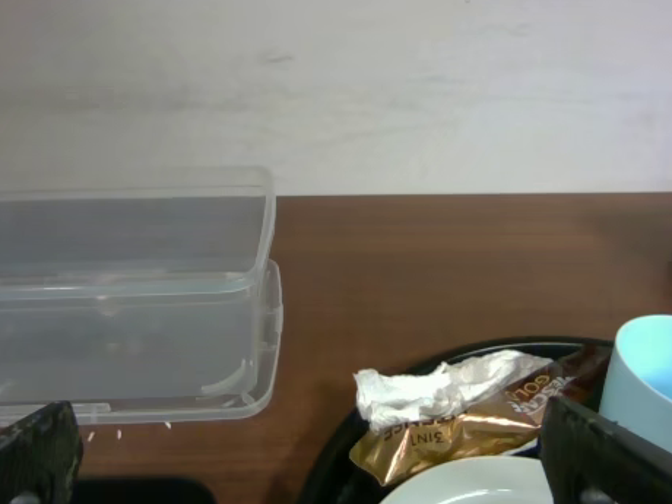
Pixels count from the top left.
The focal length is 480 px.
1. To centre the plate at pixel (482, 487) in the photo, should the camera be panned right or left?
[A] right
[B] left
[A] right
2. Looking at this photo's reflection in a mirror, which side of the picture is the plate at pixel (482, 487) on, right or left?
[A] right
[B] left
[B] left
